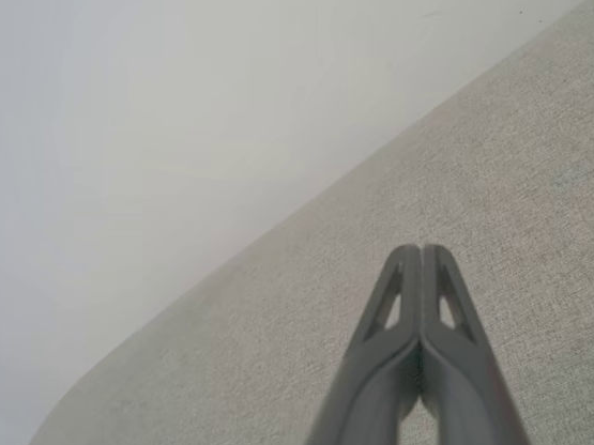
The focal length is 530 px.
Does point (481,102) sit beyond the 70 centimeters mark from the camera? Format: JSON
Answer: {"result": false}
Compare the depth of point (192,343) and point (288,436); which is closer to the camera? Format: JSON
Answer: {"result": "point (288,436)"}
Point (457,206) — depth, in centimetres? Format: JSON
Answer: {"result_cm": 29.0}
What's the camera's distance to point (347,210), in centimetres? Format: JSON
Answer: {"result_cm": 39.8}
Checking: how far is point (209,334) from my camera right now, in centimetres? Format: JSON
Answer: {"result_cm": 45.1}
Straight-line distance, point (192,343) to point (288,436), in centimetres? Format: JSON
Answer: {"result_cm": 19.6}
Does the gap between the lens and point (358,139) exceed 40 centimeters? Format: JSON
Answer: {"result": true}
